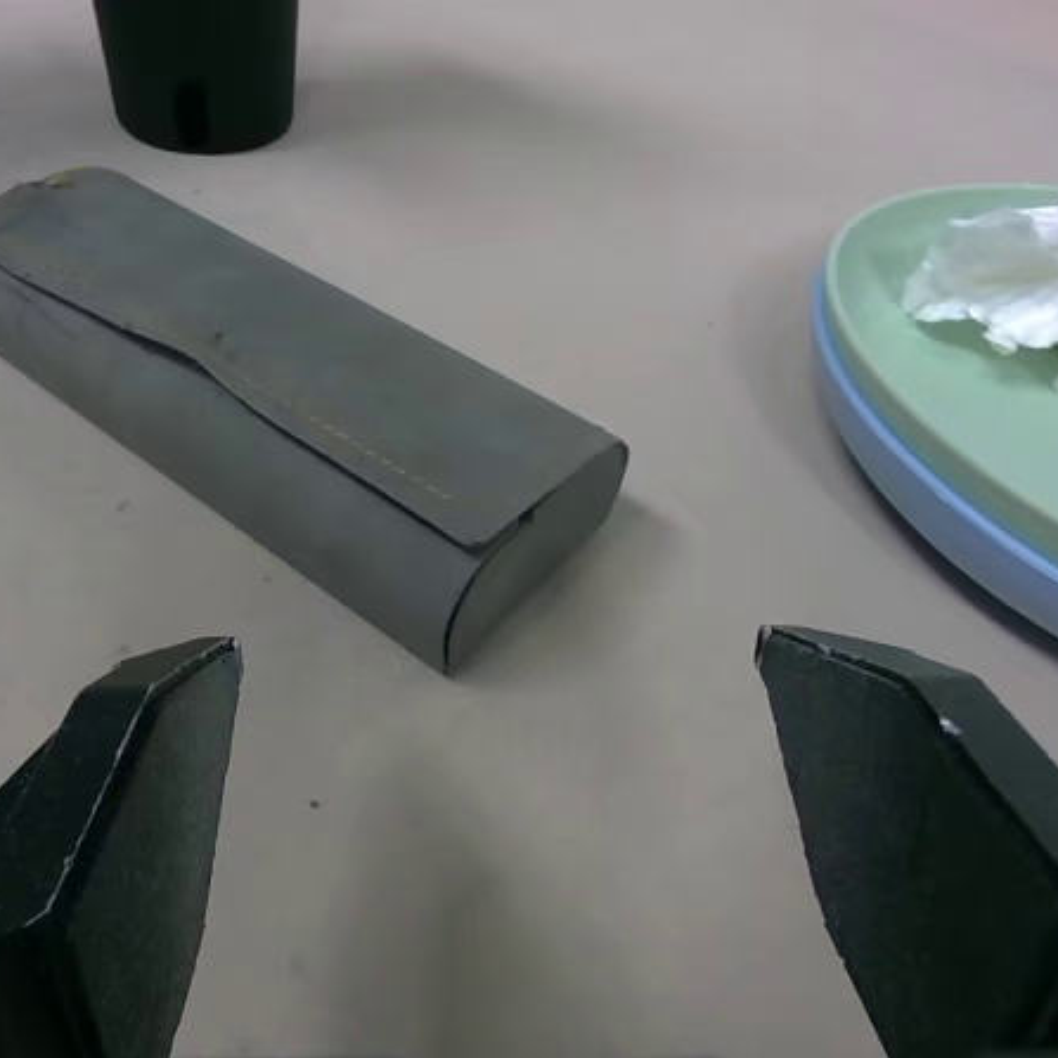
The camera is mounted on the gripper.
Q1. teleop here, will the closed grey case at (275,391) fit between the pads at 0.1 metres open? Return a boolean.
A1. True

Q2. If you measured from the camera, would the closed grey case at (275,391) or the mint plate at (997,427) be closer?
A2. The closed grey case

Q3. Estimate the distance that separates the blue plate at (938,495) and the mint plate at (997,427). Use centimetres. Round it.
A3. 7 centimetres

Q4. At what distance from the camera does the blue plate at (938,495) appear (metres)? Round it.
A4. 0.17 metres

